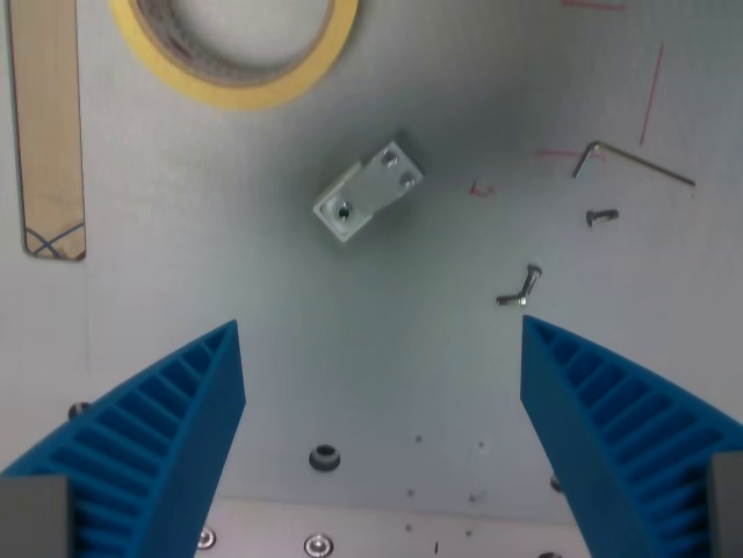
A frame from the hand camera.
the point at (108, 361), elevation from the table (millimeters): 0
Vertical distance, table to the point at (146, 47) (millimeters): 49
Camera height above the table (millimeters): 343
